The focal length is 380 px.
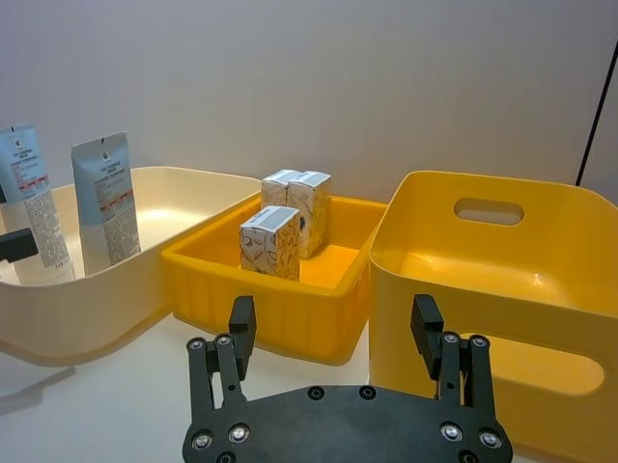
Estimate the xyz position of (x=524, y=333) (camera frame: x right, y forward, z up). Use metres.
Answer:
(0.119, 0.210, -0.057)

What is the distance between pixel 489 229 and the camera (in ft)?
1.534

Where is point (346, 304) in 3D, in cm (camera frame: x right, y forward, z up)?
(2.8, 30.2, -5.8)

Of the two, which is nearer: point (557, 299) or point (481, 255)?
point (557, 299)

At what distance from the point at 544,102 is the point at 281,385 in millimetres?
401

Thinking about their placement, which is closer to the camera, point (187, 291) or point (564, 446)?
point (564, 446)

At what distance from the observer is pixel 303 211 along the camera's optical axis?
1.532 feet

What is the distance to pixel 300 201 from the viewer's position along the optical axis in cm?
46.2

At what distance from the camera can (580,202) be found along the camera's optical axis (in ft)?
1.370

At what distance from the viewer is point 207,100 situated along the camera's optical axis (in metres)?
0.559

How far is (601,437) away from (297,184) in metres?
0.349

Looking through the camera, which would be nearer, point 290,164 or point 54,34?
point 290,164

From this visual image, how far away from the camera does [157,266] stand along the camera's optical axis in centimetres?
35.4

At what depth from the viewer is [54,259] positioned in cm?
39.2

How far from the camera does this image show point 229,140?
0.571m

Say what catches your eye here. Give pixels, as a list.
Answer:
- large yellow bin (503, 289)

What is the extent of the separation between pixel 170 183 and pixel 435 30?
444mm

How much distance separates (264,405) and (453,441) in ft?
0.180
